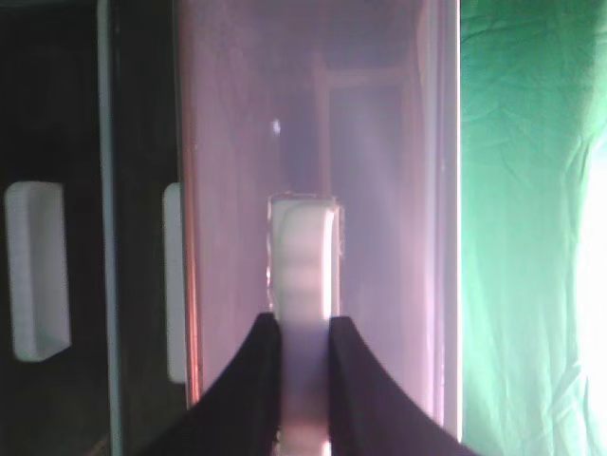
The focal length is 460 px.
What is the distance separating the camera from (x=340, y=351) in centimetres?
9.5

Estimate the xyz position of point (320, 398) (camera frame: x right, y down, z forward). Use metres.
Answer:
(0.003, 0.042, 0.104)

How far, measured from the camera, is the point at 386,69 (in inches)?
9.45

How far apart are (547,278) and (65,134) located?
41.8cm

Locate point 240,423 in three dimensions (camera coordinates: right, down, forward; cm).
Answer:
(-1.0, 3.2, 7.1)

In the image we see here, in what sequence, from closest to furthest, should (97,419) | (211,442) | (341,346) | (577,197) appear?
(211,442) < (341,346) < (97,419) < (577,197)

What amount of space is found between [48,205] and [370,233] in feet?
0.594

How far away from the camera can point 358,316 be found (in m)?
0.239

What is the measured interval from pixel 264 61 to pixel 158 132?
0.230ft

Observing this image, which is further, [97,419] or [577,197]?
[577,197]

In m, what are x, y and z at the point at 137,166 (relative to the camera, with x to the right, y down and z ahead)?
(-0.094, -0.025, 0.261)

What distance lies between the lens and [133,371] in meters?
0.263

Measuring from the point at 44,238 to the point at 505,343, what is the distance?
0.405m

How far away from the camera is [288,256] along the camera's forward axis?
10.6cm

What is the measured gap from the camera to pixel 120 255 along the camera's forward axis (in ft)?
0.863

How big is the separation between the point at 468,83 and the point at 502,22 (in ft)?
0.209

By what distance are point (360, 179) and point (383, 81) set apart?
0.169 feet

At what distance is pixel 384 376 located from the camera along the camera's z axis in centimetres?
8.7

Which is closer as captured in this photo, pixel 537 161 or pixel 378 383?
pixel 378 383

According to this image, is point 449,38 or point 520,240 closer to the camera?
point 449,38

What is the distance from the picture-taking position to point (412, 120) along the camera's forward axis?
0.784 feet

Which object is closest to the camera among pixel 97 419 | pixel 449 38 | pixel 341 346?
pixel 341 346

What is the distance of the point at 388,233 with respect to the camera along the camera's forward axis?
241 millimetres
